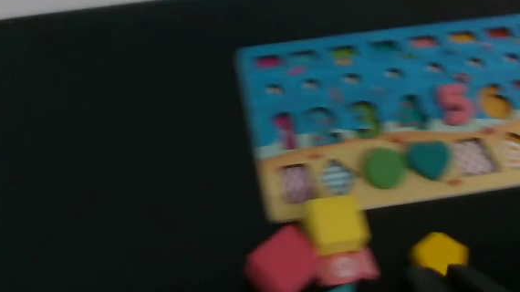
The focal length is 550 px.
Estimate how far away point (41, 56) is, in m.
0.539
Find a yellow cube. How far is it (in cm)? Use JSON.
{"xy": [336, 226], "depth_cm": 41.1}
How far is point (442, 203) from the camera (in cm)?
45.7
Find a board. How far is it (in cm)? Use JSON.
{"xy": [427, 92], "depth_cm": 51.9}
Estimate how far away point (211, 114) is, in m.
0.506
